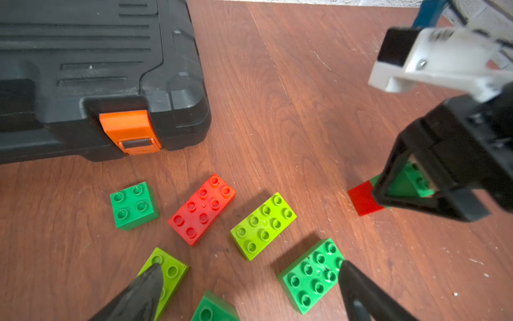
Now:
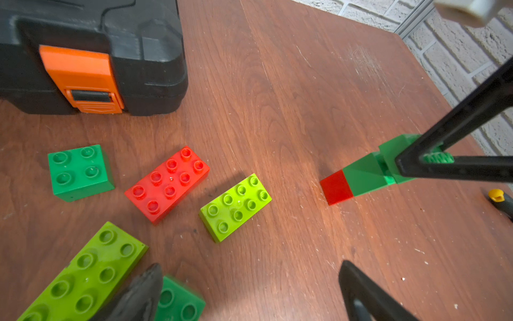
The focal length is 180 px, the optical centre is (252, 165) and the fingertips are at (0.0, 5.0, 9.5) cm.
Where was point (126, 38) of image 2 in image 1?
[159, 95]
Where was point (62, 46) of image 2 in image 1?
[114, 111]
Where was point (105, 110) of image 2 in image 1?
[147, 150]
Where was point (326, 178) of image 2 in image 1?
[354, 188]
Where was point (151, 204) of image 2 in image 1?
[188, 230]
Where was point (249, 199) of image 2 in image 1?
[274, 219]
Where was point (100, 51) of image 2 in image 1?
[140, 108]
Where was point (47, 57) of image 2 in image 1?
[105, 122]
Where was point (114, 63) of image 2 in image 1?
[151, 117]
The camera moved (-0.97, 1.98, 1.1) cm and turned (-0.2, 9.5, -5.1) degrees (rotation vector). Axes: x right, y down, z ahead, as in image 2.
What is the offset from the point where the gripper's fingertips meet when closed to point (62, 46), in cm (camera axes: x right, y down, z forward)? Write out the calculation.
Same point in image 1: (114, 111)
Lens distortion: small
Corrected for the turn = (114, 111) rotated by (0.2, -9.5, 5.1) degrees = (66, 86)
Parallax in y = 86 − 46 = 40 px
Pixels from centre = 86 − 165 = -79 px
Depth = (focal length × move down − pixels from centre × move ahead) ÷ parallax = (180 × 1.98 − (-79) × 1.1) ÷ 40 = (356.4 − (-86.9)) ÷ 40 = 443.3 ÷ 40 = 11.1 cm
Right of the camera ≈ -11.8 cm
Down from the camera ≈ -6.9 cm
From the fingertips = (right, down, depth) − fingertips = (-11.8, -6.9, 11.1) − (0.0, 5.0, 9.5) = (-11.8, -11.9, 1.6) cm
Between the fingers? no
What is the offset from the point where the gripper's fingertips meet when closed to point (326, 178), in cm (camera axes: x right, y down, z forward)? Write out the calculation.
Same point in image 1: (354, 188)
Lens distortion: small
Corrected for the turn = (354, 188) rotated by (0.2, -9.5, 5.1) degrees = (315, 193)
Parallax in y = 193 − 178 = 15 px
Pixels from centre = 193 − 165 = 28 px
Depth = (focal length × move down − pixels from centre × move ahead) ÷ parallax = (180 × 1.98 − 28 × 1.1) ÷ 15 = (356.4 − 30.8) ÷ 15 = 325.6 ÷ 15 = 21.7 cm
Right of the camera = (x − centre x) × depth ÷ focal length = (326 − 252) × 21.7 ÷ 180 = 8.9 cm
Down from the camera = (y − centre y) × depth ÷ focal length = (178 − 165) × 21.7 ÷ 180 = 1.6 cm
From the fingertips = (right, down, depth) − fingertips = (8.9, 1.6, 21.7) − (0.0, 5.0, 9.5) = (8.9, -3.4, 12.2) cm
Between the fingers? no
